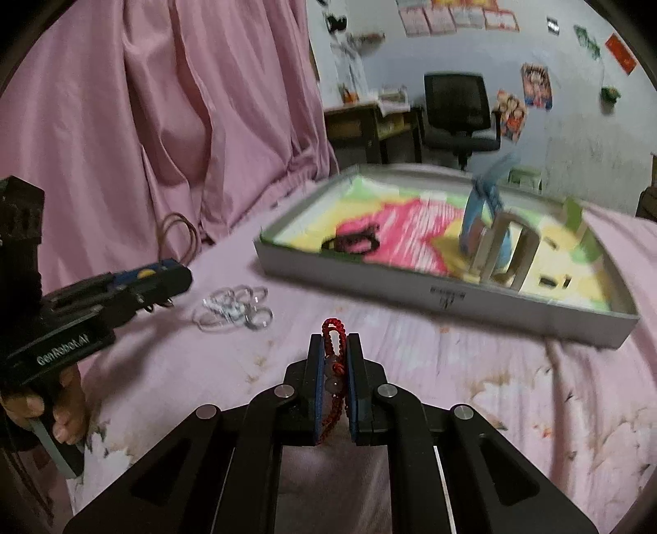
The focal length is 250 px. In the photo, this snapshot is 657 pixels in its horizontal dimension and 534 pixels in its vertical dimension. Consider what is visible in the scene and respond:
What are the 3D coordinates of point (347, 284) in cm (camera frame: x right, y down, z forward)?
(1.3, 0.5, 18.7)

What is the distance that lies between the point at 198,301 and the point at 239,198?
0.565 metres

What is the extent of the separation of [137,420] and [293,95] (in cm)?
99.1

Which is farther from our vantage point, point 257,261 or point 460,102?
point 460,102

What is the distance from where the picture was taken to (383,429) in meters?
0.062

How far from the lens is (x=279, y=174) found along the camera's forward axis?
31.70 inches

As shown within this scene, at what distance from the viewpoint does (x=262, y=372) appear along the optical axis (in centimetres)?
13.5

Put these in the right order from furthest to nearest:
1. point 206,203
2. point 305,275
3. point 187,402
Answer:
point 206,203 > point 305,275 > point 187,402

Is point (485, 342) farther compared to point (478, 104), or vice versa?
point (478, 104)

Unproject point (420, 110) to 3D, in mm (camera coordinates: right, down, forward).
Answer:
(578, -1071, 1288)

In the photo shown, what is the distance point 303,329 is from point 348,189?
256 mm

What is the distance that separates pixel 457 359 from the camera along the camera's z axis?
13.4 centimetres

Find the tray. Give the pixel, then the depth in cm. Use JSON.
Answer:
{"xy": [447, 295], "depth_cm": 15.0}

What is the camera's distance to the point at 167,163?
0.421 metres

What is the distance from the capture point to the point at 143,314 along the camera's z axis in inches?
7.72

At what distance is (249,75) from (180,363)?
864 millimetres

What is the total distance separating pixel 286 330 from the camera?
0.167 m

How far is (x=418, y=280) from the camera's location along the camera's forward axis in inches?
6.05
